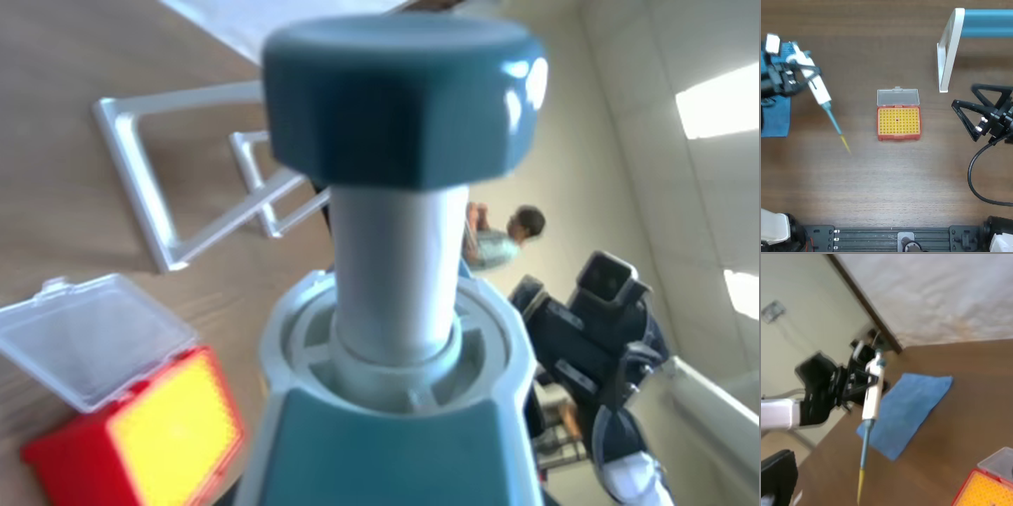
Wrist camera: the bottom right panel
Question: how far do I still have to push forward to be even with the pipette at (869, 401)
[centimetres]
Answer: Approximately 27.4 cm.

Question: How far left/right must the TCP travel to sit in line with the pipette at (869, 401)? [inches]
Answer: Should be 2.7 in left.

